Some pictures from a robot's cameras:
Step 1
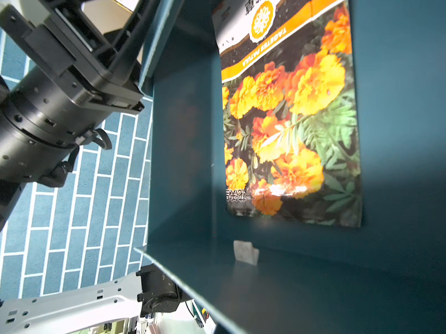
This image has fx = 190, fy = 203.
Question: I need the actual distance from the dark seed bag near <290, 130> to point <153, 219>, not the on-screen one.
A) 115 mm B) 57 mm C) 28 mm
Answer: A

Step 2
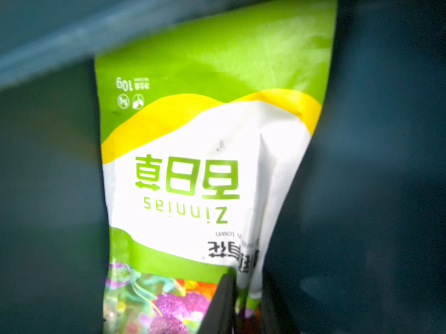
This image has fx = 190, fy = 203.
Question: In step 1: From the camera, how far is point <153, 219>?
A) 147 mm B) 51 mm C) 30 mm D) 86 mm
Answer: A

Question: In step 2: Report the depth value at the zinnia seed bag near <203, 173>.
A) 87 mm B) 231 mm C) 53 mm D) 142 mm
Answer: A

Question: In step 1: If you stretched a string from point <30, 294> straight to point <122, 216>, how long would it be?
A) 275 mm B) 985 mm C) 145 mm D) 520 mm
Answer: A

